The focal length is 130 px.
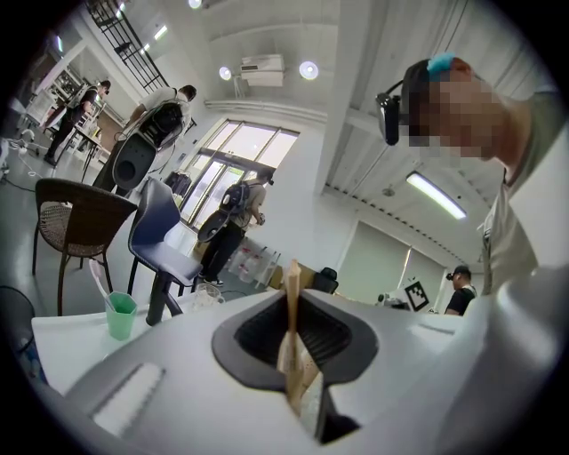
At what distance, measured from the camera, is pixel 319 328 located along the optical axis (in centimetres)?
8.0

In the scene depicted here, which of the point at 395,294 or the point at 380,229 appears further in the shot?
the point at 380,229

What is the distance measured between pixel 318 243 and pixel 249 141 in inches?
153.63

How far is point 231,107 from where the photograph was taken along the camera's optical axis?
3.882 meters

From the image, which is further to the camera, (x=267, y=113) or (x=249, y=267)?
(x=267, y=113)

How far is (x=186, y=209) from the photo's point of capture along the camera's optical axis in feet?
11.520

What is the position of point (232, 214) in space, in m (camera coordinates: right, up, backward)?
(-0.645, 0.132, -1.518)

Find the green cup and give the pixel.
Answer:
(121,316)

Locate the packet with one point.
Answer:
(292,356)

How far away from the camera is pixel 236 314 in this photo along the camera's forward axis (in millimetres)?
73

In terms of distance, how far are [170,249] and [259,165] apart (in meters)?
3.400

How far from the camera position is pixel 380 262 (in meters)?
2.791

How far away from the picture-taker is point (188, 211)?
3489 mm

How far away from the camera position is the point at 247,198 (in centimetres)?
155.5

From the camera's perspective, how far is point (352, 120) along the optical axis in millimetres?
1201

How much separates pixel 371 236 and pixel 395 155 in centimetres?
199.0

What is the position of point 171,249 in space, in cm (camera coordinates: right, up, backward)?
(-82.4, -16.7, -77.4)

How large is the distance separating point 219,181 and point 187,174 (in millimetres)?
1070
